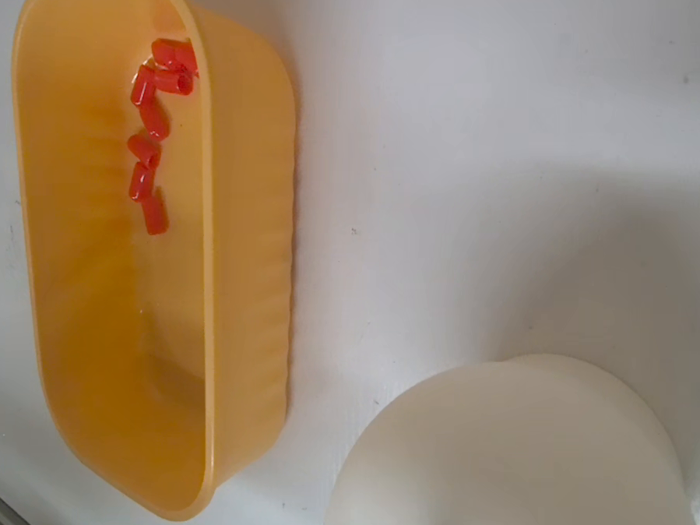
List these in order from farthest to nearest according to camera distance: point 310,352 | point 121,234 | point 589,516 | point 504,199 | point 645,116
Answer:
point 121,234 → point 310,352 → point 504,199 → point 645,116 → point 589,516

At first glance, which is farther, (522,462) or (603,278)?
(603,278)

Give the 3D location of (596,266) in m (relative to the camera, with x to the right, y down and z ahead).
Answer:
(0.094, 0.002, 0.192)

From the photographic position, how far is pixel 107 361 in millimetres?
361

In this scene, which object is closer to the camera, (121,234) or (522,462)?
(522,462)

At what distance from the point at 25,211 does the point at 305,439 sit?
0.20 m

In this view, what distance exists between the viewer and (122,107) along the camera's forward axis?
351mm

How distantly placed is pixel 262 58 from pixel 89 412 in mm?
238

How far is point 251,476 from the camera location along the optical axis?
1.086 ft

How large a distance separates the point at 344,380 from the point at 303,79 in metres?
0.14

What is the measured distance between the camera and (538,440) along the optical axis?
126 mm

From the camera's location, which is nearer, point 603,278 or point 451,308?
point 603,278

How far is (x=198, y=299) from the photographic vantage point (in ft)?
1.10

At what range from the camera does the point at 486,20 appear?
21.1cm

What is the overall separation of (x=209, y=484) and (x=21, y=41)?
0.23 meters

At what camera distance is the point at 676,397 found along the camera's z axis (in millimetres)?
179

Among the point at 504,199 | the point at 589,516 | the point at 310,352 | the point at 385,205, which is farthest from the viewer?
the point at 310,352

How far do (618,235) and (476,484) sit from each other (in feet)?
0.37

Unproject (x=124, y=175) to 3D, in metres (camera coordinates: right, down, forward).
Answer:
(-0.145, -0.051, 0.360)

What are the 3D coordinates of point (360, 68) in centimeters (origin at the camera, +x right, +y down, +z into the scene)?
(0.6, -8.1, 24.8)

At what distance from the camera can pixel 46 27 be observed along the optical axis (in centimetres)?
29.8

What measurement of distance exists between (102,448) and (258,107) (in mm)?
220

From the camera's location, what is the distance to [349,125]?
25.5cm
